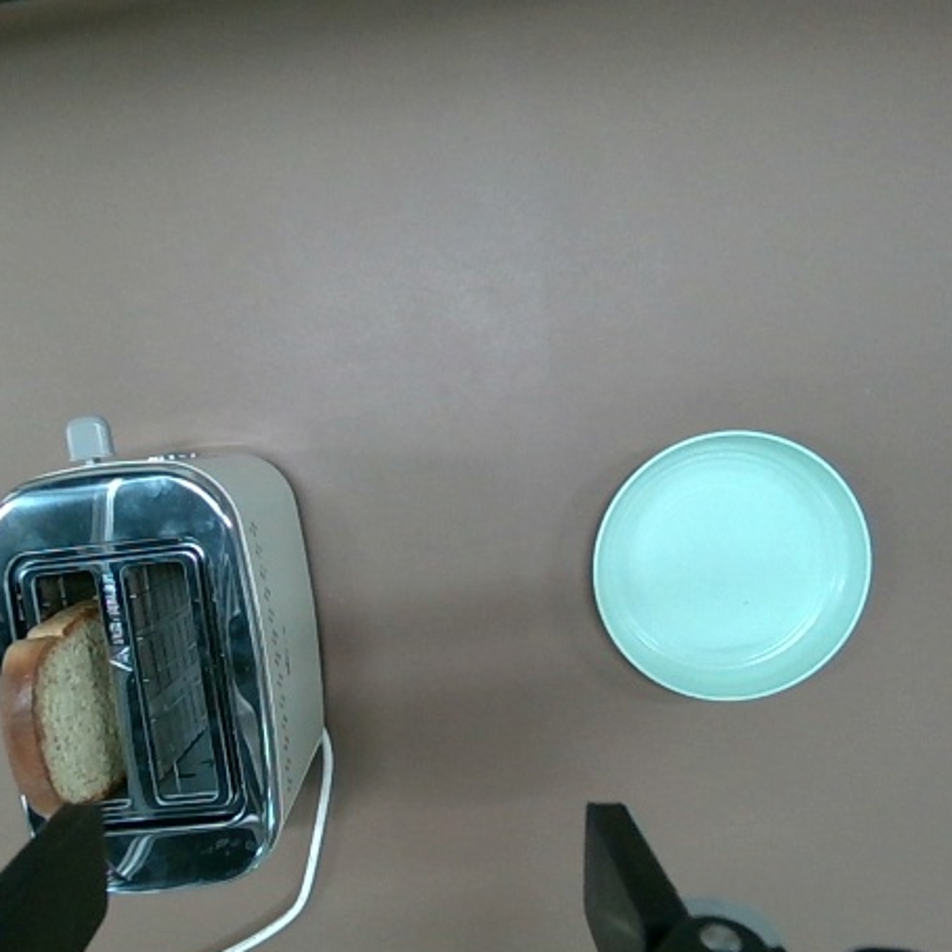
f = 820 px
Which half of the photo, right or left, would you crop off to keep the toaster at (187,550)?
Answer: right
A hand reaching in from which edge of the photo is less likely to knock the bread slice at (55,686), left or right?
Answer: right
